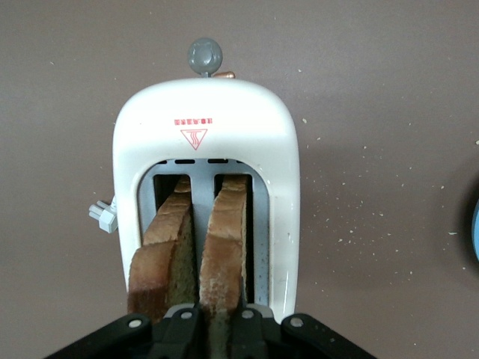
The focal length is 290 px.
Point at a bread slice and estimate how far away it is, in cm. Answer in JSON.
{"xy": [224, 238], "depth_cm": 15.1}
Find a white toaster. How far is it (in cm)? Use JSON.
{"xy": [209, 142], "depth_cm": 18.1}
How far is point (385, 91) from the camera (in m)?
0.32
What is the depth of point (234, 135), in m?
0.18
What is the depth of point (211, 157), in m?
0.18
